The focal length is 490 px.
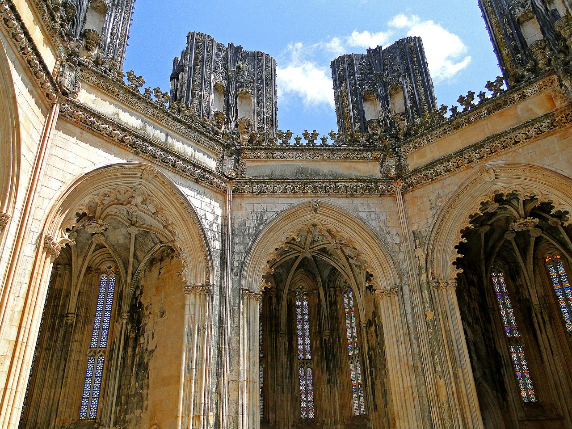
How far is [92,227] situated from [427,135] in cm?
1049

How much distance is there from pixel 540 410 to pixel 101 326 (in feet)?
49.3

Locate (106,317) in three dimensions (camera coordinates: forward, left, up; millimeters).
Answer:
(16656, 6153, -3517)

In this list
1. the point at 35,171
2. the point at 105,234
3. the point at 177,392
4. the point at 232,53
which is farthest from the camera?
the point at 232,53

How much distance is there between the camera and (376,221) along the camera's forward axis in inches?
571

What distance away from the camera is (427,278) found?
13.3 m

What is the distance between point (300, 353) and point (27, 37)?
13.6 meters

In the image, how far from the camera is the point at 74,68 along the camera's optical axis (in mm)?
11875

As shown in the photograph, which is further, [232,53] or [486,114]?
[232,53]

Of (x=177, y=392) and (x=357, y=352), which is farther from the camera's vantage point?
(x=357, y=352)

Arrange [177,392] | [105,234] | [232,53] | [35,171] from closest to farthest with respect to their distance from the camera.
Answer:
[35,171]
[177,392]
[105,234]
[232,53]

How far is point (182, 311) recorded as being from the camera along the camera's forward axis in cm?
1370

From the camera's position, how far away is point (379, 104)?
18750 millimetres

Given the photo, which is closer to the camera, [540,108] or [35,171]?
[35,171]

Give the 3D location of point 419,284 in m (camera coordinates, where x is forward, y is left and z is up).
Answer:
(13.31, -3.67, -1.93)

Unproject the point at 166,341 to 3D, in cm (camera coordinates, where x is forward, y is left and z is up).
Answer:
(1377, 339, -359)

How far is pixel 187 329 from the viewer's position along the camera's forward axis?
12070mm

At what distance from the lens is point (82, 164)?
1132 cm

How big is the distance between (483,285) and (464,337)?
22.1ft

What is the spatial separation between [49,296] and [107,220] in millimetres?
3637

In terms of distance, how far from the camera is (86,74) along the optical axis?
1224cm

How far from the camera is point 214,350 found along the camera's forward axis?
11.9 meters

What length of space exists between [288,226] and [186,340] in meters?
4.47
